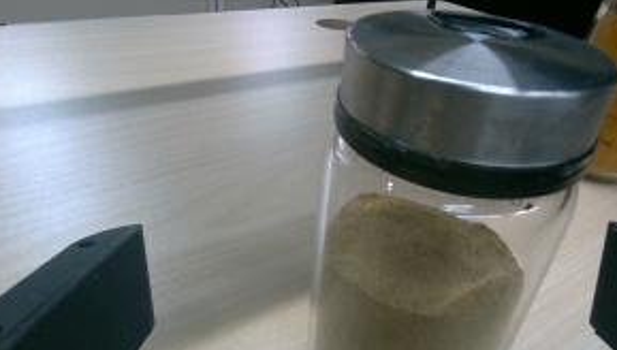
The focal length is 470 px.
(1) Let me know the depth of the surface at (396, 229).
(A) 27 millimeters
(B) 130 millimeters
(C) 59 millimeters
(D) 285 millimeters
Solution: B
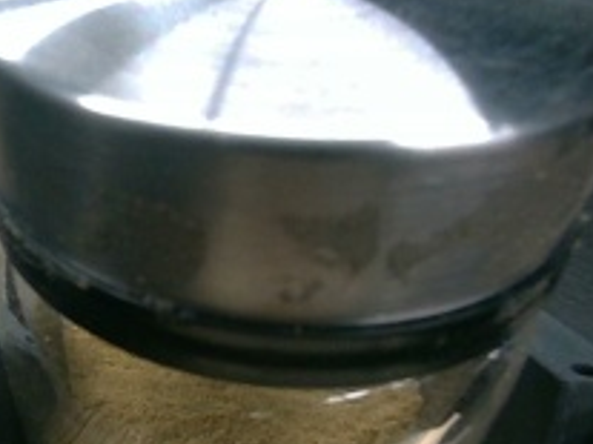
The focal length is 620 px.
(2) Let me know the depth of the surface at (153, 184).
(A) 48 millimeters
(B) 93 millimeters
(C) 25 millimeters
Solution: A
